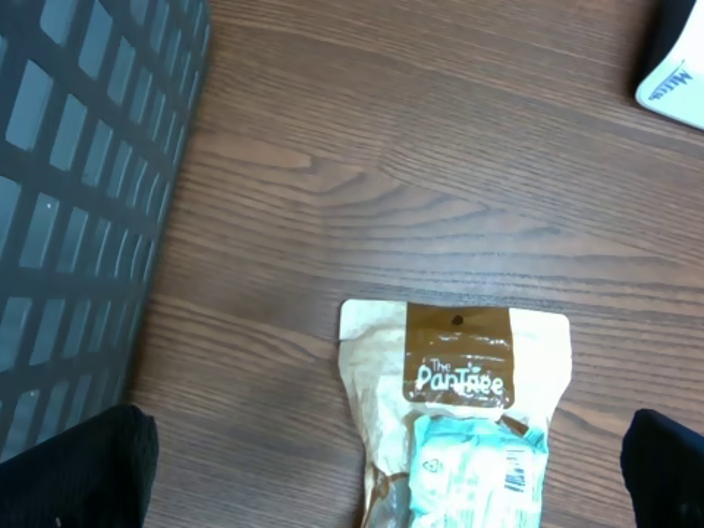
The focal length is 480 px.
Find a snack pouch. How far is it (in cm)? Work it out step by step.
Position in the image: (455, 373)
Opposite edges: (353, 413), (549, 421)
Apparent span = sqrt((549 - 353)^2 + (421 - 413)^2) = 196 px
Actual span ≈ 12.4 cm
Distance from the camera = focal length * actual span / apparent span = 480 * 12.4 / 196 = 30.4 cm
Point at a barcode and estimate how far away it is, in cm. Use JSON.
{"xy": [514, 453], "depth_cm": 27.2}
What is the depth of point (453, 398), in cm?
29.2
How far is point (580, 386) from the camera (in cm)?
33.7
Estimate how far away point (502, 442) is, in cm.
27.6
